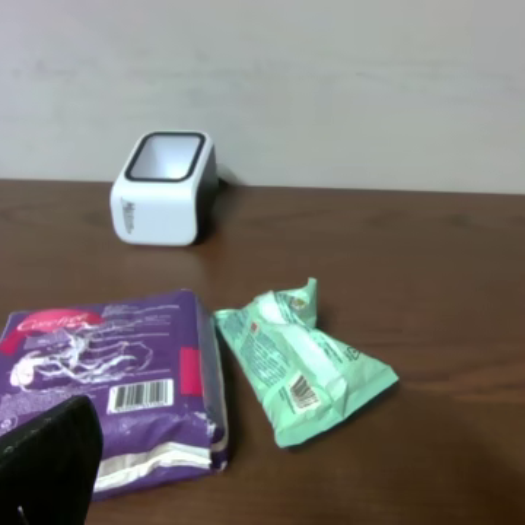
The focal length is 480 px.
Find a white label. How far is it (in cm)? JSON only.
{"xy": [149, 394], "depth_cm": 24.4}
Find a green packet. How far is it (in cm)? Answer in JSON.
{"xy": [314, 378], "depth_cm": 28.5}
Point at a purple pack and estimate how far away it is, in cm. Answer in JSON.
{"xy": [126, 352], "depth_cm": 26.7}
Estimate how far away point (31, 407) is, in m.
0.236
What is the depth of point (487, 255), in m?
0.466
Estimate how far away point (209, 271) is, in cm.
44.7
